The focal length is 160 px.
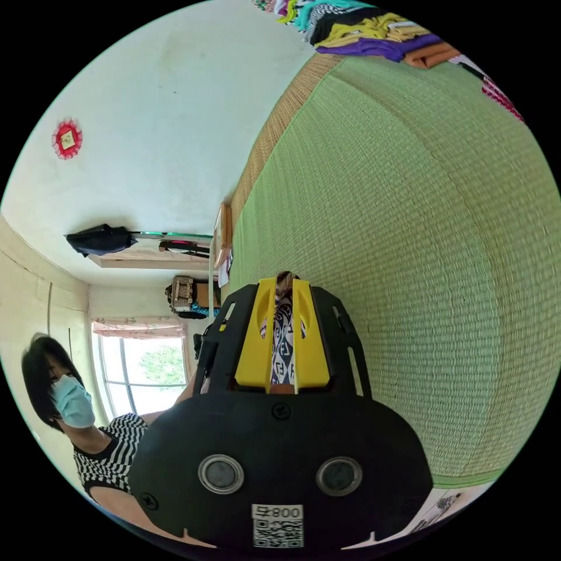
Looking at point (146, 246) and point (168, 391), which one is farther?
point (168, 391)

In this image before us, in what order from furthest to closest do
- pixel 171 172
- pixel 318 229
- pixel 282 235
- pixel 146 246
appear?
pixel 146 246
pixel 171 172
pixel 282 235
pixel 318 229

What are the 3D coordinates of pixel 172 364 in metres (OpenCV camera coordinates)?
(-2.510, 1.778, 2.958)

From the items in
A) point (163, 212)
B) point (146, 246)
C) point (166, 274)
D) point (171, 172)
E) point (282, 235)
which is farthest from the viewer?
point (166, 274)

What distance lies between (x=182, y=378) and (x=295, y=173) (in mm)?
4309

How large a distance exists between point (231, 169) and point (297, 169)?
0.76 m

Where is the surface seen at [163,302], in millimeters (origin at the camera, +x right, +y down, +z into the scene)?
(-2584, 352, 2980)

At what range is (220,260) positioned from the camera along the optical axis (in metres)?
1.21

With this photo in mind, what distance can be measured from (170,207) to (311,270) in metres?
1.38

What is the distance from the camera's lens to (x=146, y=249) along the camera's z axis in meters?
1.60

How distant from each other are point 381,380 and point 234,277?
3.052 feet

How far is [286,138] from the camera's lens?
422 mm

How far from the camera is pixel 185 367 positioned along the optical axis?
2.99m

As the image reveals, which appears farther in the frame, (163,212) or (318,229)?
(163,212)

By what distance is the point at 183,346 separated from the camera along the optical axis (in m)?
3.04

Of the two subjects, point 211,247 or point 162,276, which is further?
point 162,276

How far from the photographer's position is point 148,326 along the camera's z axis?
270.9 centimetres

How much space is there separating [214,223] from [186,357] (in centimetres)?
305.3

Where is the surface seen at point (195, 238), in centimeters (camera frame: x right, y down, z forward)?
(-92.8, -49.9, 155.3)

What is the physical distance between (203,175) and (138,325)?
3.42m

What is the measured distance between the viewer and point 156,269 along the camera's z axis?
2.21 meters

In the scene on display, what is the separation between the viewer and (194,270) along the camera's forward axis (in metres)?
2.52

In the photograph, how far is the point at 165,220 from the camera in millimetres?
1209
